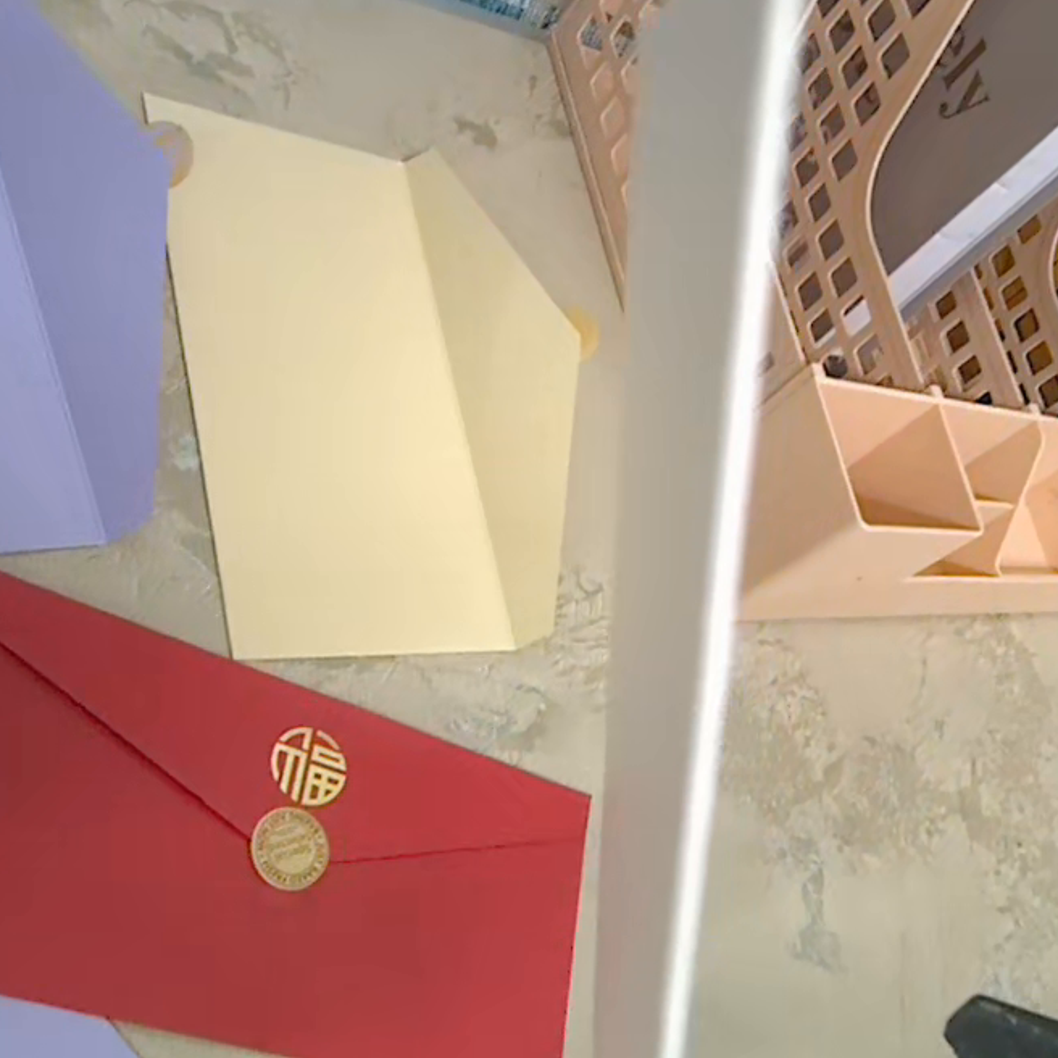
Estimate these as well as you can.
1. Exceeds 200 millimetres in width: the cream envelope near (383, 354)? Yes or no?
No.
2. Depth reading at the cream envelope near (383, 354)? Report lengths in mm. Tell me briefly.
The depth at the cream envelope near (383, 354) is 435 millimetres.
